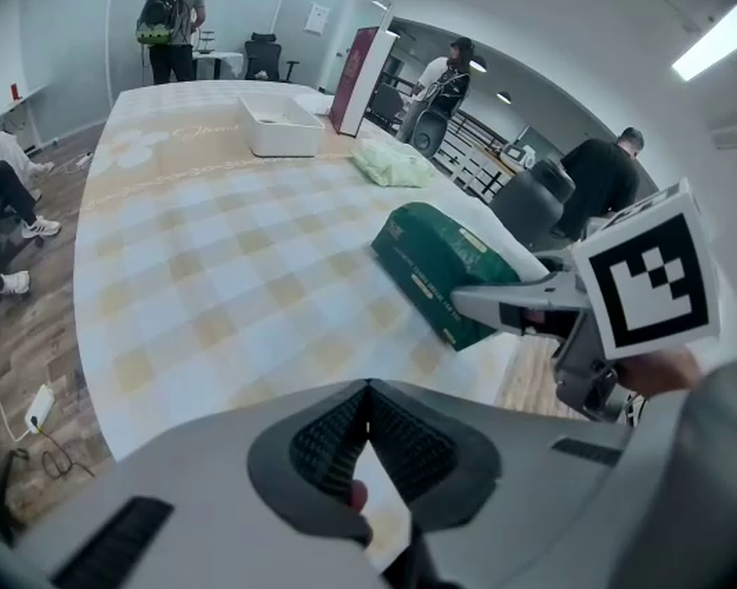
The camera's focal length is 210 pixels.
Input: Not the pixel distance, the real one: how far is the pack at (447,267) from the point at (293,253)? I need it in mm.
Output: Close to 159mm.
Input: is the camera less than 90mm away from the pack at (447,267)
Answer yes or no.
Output: no
Input: Give the depth of the point at (253,292) relative to the camera. I need it in mm.
Output: Close to 178mm.
Input: How far does the camera sit from the point at (549,197)? I need it in mm.
Output: 305mm, roughly.
Input: Let me know the depth of the point at (546,162). I need it in mm.
Output: I'd say 287mm.
Input: Please compare the point at (510,309) and the point at (425,224) and say which is nearer to the camera.
Output: The closer one is the point at (510,309).
Input: From this vantage point, how far off is the point at (293,253)? I need it in mm.
Output: About 215mm.
